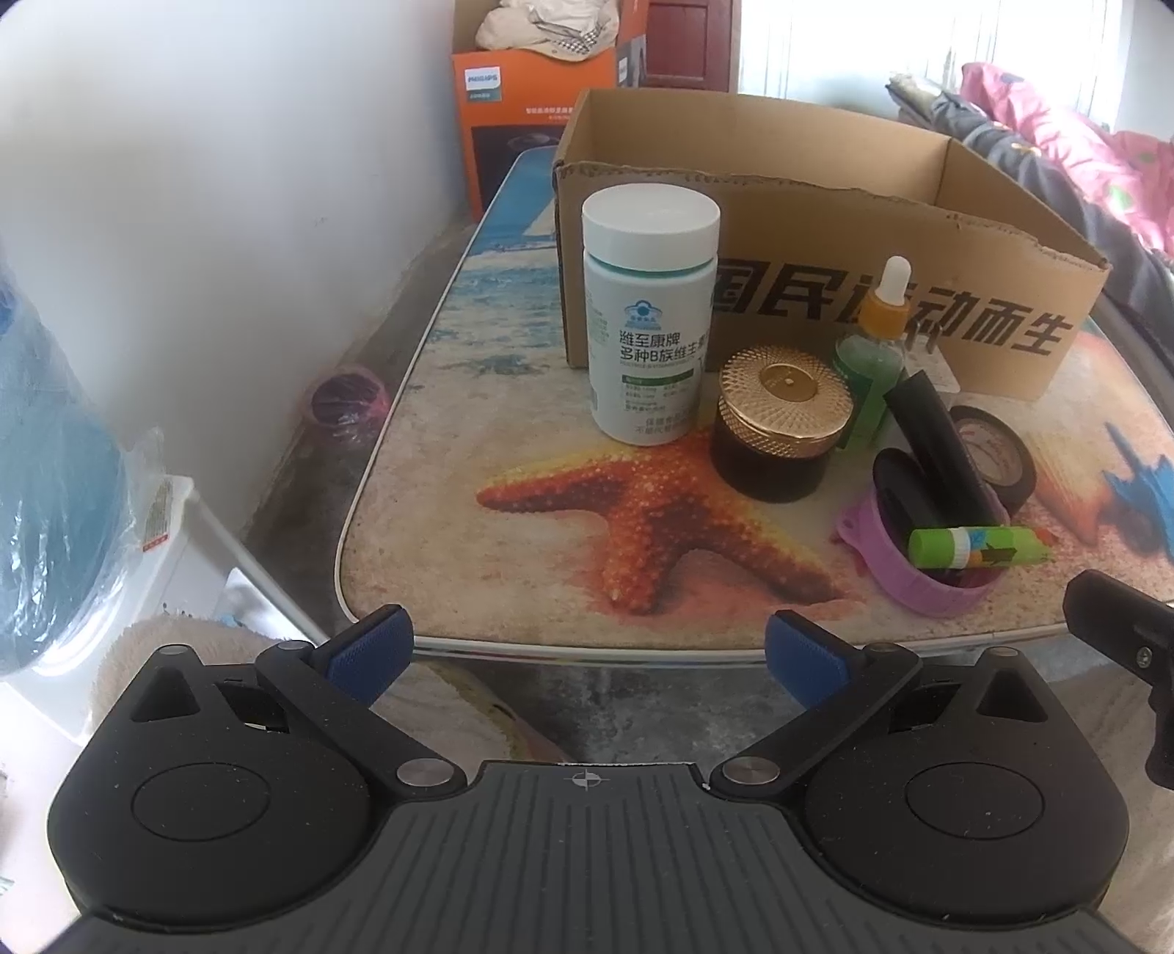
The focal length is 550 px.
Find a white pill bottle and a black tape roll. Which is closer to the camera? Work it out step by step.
White pill bottle: pixel (650, 236), depth ≈ 16.9 cm
Black tape roll: pixel (1004, 461), depth ≈ 21.8 cm
Depths: 16.9 < 21.8
Closer to the camera: white pill bottle
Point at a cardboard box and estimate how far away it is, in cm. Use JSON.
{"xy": [821, 194], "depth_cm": 19.1}
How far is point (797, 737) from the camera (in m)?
0.07
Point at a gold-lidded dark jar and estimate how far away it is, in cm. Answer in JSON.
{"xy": [784, 409], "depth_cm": 20.0}
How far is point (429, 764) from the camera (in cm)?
6.2
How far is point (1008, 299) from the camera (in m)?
0.21
